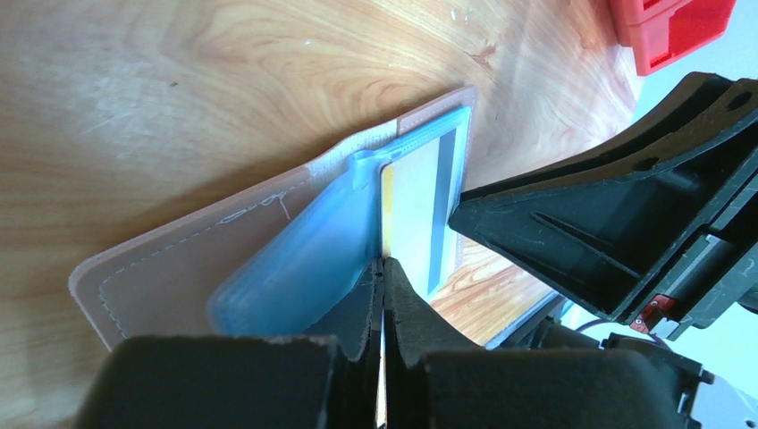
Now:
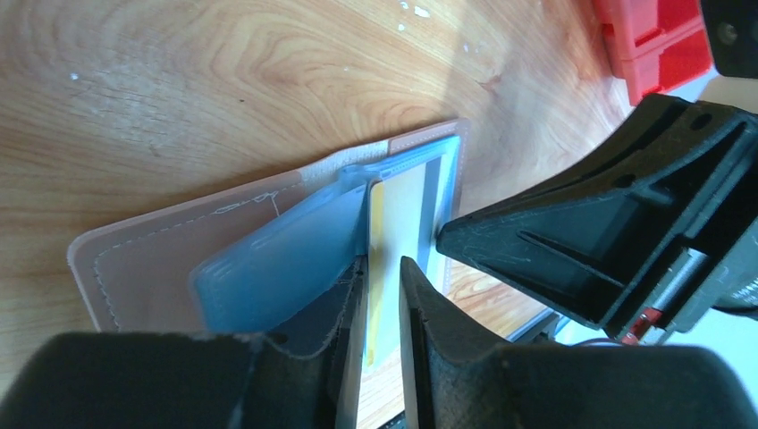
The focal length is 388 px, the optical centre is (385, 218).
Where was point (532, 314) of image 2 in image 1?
[538, 297]
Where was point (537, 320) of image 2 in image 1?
[543, 303]
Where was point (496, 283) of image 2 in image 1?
[499, 270]
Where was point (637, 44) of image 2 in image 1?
[646, 6]
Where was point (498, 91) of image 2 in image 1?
[492, 64]
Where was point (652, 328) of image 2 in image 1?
[664, 319]
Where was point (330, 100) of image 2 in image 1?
[291, 80]
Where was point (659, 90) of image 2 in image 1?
[669, 58]
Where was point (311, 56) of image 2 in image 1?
[262, 28]
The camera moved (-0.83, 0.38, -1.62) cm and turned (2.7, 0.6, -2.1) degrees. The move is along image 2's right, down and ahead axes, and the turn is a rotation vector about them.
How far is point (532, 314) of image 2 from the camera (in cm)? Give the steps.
Match in image 1: (538, 297)
Lens distortion: small
With the camera's turn undone = (538, 297) rotated by (-2.7, -0.6, 2.1) degrees = (532, 321)
Parallax in y = 321 − 314 = 7 px, too small to triangulate
Depth ≈ 43.4 cm
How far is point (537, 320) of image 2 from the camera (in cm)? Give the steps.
Match in image 1: (543, 303)
Lens distortion: small
With the camera's turn undone = (543, 303) rotated by (-2.7, -0.6, 2.1) degrees = (537, 328)
Parallax in y = 328 − 320 = 8 px, too small to triangulate
Depth ≈ 46.3 cm
